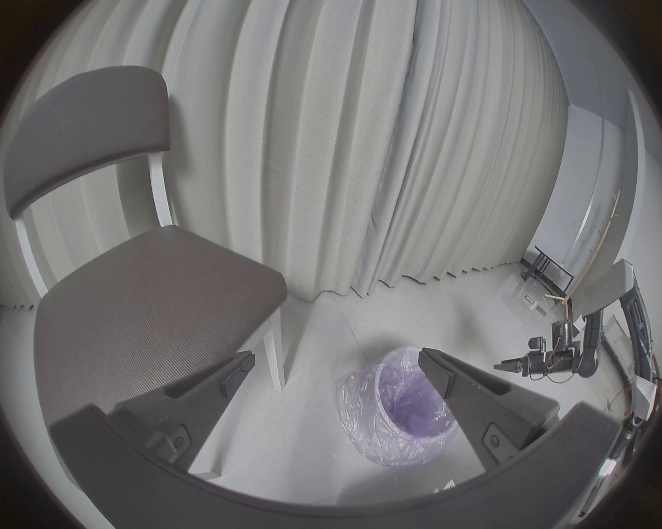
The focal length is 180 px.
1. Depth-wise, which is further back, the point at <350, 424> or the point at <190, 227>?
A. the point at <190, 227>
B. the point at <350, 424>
A.
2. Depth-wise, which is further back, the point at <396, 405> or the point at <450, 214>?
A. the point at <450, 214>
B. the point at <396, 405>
A.
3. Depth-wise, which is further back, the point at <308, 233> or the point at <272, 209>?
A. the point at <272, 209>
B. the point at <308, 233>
B.
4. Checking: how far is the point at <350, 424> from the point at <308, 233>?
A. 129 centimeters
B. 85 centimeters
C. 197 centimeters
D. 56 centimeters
D.
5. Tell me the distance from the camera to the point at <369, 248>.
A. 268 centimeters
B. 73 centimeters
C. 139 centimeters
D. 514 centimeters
B.
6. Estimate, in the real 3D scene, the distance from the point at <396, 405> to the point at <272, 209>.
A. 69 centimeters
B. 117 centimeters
A.
